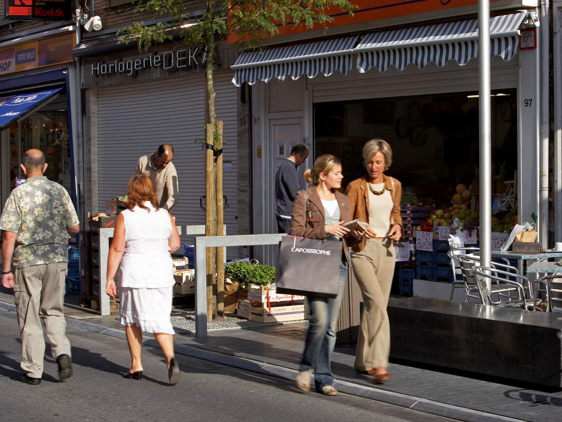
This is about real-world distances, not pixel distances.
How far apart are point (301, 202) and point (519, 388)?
7.63 feet

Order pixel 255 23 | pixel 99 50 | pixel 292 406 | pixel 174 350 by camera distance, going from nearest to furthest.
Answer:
pixel 292 406 < pixel 174 350 < pixel 255 23 < pixel 99 50

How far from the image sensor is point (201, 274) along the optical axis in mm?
8556

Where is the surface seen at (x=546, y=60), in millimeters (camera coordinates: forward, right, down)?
(9715, 3364, -1905)

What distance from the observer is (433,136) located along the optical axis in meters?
11.4

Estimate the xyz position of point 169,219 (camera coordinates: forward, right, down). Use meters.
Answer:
(6.53, -0.95, 0.07)

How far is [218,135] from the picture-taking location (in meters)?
9.77

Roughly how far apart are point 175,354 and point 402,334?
2.42 metres

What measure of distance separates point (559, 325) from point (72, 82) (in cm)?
1463

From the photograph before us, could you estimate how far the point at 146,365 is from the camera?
7.36m

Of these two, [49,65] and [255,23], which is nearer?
[255,23]

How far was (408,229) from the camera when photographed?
449 inches

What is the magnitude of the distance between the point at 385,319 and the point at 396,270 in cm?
525

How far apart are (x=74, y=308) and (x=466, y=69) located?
644 cm

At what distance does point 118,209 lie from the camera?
11.3 meters

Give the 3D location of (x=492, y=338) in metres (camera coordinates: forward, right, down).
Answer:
(6.32, 1.74, 1.05)

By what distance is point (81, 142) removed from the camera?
18.2m

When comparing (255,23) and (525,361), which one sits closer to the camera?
(525,361)

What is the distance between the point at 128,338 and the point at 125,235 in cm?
92

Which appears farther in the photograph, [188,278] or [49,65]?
[49,65]

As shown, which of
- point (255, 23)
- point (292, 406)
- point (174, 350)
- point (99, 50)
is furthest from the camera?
point (99, 50)

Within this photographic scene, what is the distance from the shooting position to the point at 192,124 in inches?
603

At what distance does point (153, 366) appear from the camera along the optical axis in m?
7.31
